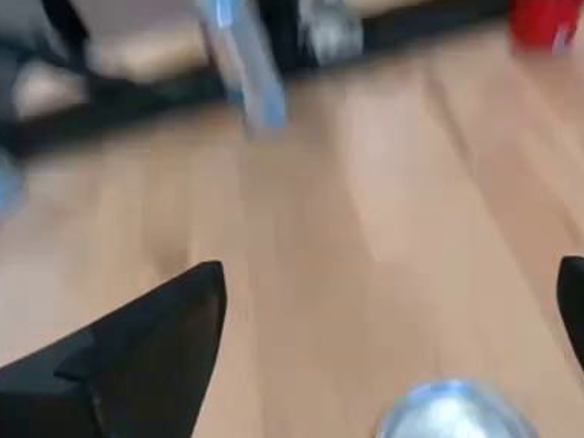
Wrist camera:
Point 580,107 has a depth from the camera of 398 mm.
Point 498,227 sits 349 mm from the camera.
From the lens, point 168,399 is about 84 mm away.
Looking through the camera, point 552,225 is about 336 mm away.
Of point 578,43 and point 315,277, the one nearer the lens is point 315,277.
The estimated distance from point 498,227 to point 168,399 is 317 mm.
